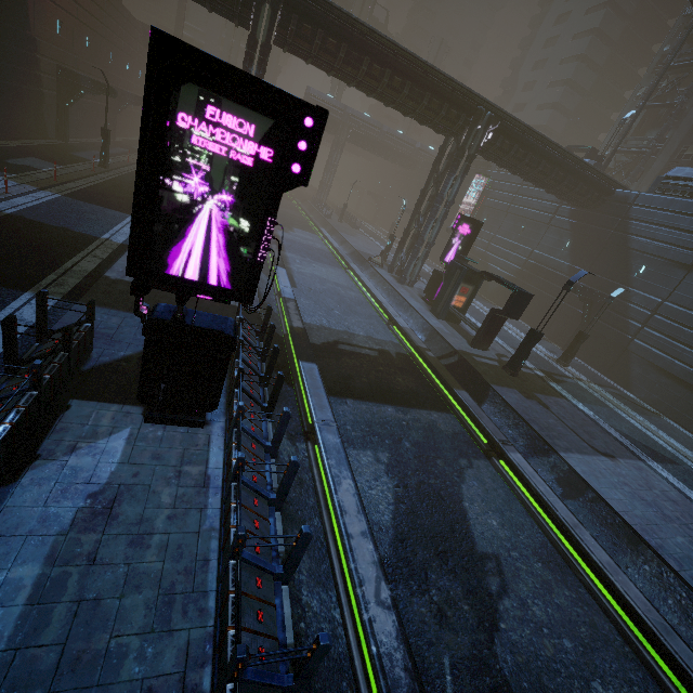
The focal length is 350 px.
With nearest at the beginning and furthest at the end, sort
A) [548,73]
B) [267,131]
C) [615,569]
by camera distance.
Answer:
[267,131] → [615,569] → [548,73]

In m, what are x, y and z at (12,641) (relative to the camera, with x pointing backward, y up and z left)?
(-3.66, -3.12, 3.53)

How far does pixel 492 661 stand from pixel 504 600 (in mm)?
1405

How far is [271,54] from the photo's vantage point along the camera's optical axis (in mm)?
63312

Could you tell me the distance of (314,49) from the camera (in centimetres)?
1792

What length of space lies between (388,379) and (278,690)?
11189 mm

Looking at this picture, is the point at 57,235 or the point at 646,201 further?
the point at 646,201

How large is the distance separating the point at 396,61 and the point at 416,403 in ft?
60.3

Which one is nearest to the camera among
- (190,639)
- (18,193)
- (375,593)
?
(190,639)

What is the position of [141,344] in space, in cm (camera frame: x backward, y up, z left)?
(-873, 4, 517)

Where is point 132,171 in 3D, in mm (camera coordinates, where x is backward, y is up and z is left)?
(-26547, 13398, 16384)

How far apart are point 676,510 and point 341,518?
1199 cm

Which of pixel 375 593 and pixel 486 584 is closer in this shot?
pixel 375 593

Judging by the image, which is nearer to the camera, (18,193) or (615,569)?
(615,569)

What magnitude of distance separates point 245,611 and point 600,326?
29.6 metres

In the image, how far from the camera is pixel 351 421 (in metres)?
11.0

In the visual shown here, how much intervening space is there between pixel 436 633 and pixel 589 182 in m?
30.5

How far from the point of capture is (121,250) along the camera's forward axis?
13.2 metres

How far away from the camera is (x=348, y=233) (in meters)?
40.6

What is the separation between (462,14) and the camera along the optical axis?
223 feet

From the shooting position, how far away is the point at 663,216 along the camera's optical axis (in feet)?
76.1

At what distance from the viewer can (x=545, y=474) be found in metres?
11.7

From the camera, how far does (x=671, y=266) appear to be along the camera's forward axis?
73.5ft
